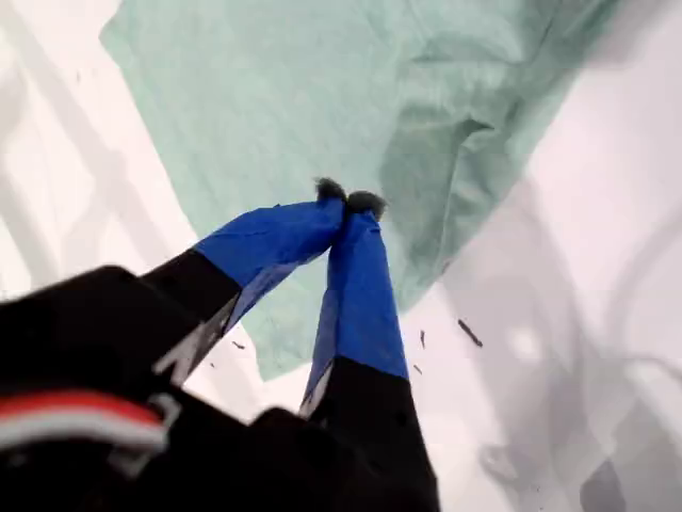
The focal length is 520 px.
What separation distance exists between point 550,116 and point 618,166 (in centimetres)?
3.9

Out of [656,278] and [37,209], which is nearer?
[656,278]

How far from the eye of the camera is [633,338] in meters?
0.248

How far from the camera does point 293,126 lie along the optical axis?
34.3 centimetres

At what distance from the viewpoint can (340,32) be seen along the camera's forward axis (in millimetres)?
313

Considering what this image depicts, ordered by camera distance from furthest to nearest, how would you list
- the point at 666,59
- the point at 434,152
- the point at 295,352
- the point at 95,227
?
the point at 95,227 > the point at 295,352 > the point at 434,152 > the point at 666,59

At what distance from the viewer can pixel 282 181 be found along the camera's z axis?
354mm

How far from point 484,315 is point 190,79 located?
27.5 centimetres

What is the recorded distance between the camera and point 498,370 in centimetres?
28.6

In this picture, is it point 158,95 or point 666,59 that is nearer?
point 666,59

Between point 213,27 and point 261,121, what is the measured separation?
0.262 feet

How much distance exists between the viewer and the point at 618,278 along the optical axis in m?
0.248

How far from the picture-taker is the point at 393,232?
1.013 feet

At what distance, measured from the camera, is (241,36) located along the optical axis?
0.358 meters

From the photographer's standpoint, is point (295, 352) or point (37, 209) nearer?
point (295, 352)

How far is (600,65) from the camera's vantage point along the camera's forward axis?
241mm

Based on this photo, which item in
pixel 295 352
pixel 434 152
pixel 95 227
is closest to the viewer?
pixel 434 152

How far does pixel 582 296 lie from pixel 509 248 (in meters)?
0.042

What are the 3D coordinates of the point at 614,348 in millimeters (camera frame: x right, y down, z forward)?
(133, 44, 253)

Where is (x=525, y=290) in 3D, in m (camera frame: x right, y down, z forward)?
(0.098, 0.018, 0.273)

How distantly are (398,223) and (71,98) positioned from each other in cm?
36.6

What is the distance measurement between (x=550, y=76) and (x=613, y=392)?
6.09 inches

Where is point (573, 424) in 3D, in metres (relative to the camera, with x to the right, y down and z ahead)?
(0.119, 0.085, 0.267)
